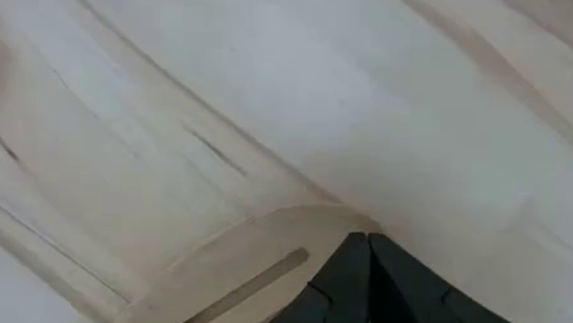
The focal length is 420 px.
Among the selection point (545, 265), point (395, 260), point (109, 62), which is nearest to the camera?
point (395, 260)

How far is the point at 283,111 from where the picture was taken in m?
0.13

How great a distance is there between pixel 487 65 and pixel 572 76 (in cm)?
2.6

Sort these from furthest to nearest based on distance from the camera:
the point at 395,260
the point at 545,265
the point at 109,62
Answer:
the point at 109,62, the point at 545,265, the point at 395,260

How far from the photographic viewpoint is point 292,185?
0.420ft

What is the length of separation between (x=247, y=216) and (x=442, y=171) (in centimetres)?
6.1

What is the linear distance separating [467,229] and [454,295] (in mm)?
61

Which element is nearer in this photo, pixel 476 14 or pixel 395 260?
pixel 395 260

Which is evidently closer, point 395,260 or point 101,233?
point 395,260

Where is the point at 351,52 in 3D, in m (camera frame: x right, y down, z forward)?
(0.020, -0.033, 0.129)

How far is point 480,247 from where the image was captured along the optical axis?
4.72 inches

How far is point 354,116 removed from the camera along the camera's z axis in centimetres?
12.8

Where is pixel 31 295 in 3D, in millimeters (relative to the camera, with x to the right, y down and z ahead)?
(-77, 41, 134)

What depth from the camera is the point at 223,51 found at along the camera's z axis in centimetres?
13.4

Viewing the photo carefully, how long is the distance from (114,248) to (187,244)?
23 millimetres

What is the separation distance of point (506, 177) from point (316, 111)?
61 mm

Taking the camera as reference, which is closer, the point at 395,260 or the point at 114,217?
the point at 395,260

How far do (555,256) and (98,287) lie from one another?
0.14m

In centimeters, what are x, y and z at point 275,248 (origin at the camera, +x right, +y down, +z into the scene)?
(-0.3, 2.6, 12.7)

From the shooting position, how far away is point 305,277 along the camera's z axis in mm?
125

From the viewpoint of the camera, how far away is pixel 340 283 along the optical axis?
72mm

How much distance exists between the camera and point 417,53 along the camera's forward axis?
127 millimetres

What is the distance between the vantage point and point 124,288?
0.13 metres
